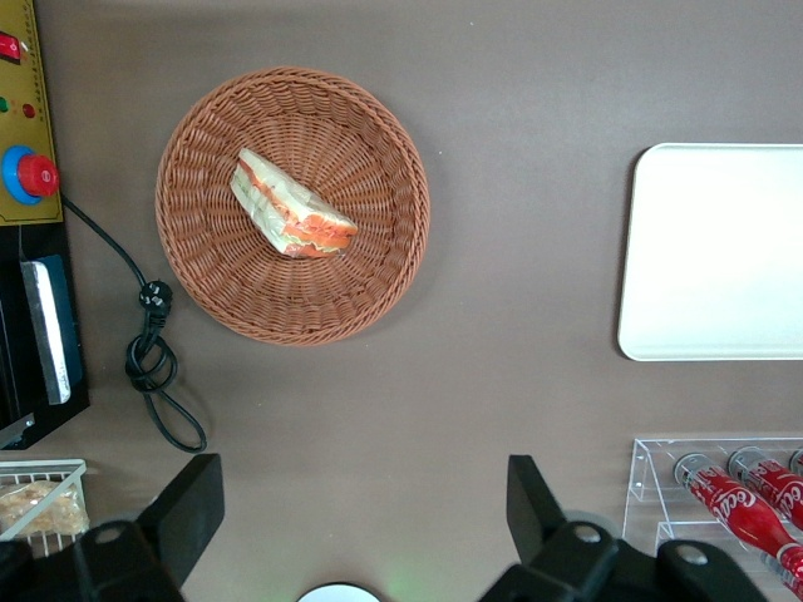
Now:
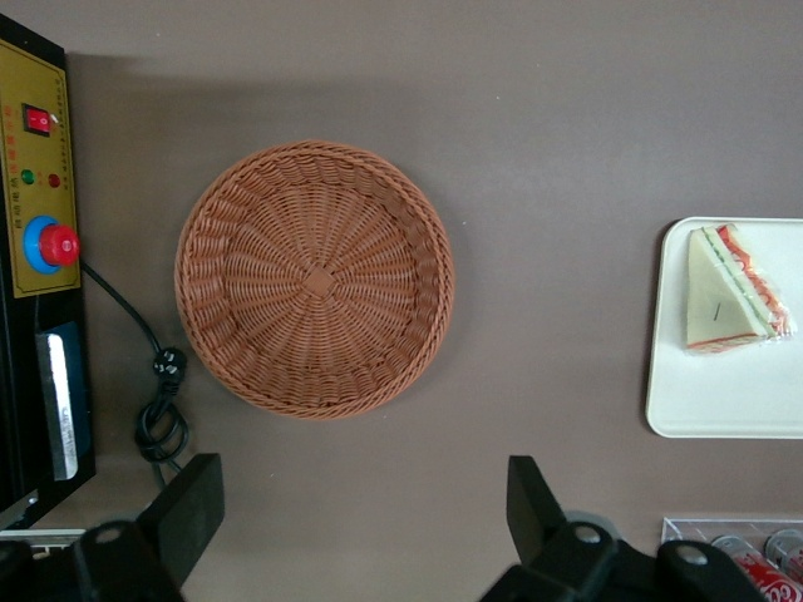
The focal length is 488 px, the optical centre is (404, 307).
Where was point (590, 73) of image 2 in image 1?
out of view
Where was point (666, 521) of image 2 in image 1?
[637, 441]
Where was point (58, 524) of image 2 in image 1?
[56, 455]
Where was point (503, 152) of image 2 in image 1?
[478, 79]
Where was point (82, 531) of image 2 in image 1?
[80, 459]
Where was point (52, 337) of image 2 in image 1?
[37, 266]
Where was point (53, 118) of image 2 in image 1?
[23, 46]
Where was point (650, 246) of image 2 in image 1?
[623, 173]
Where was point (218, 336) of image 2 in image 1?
[202, 267]
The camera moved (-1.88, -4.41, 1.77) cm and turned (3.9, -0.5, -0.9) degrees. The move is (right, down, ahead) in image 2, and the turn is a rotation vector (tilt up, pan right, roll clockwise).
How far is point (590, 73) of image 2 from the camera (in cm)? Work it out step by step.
In image 1: out of view, so can't triangulate
Depth ≈ 53.3 cm
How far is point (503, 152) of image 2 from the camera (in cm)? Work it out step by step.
In image 1: (478, 79)
Lens distortion: small
Corrected for the turn = (478, 79) rotated by (-3.9, 0.5, 0.9) degrees = (483, 119)
Parallax in y = 119 − 152 = -33 px
Pixels from centre = 119 − 307 = -188 px
Depth = (focal length × move down − pixels from centre × move ahead) / parallax = (488 × (-4.41) − (-188) × 1.77) / (-33) = (-2152.08 − (-332.76)) / (-33) = -1819.32 / (-33) = 55.1 cm
